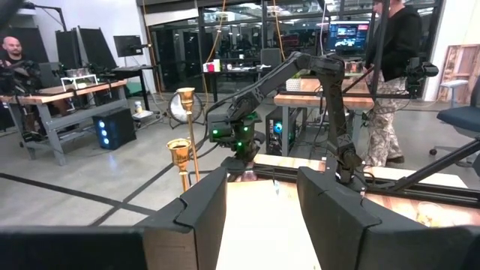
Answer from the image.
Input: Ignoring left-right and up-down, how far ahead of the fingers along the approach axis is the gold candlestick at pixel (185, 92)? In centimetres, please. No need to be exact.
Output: 33
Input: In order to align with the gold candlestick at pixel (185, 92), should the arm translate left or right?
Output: left
